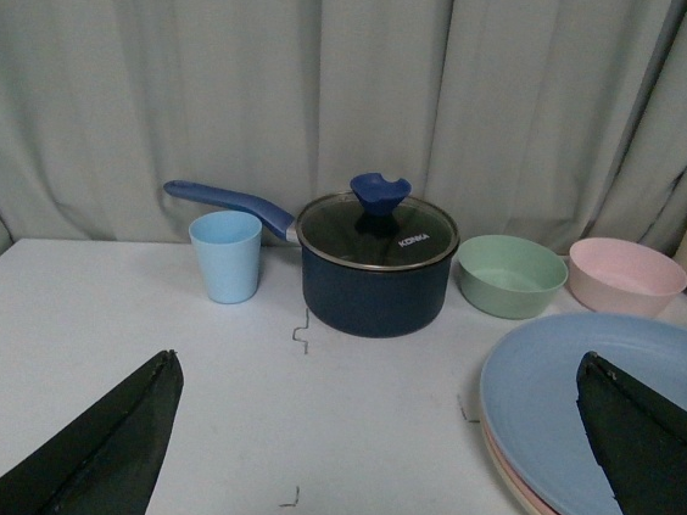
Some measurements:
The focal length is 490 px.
How far from the camera would you say pixel column 60, row 379 is, in cm? Answer in a sentence.
The depth is 43.5 cm.
What's the distance from my viewpoint to pixel column 152, row 287, in cm? Tell me briefly.
Depth: 56.0 cm.
how far away is pixel column 473, row 7 from the camera in this shot
Report lengths in cm. Tell me briefly.
Looks like 45.5 cm.
Pixel column 357, row 392 and pixel column 473, row 7: distance, in cm? Tell me briefly.
Best guess: 37.1 cm.
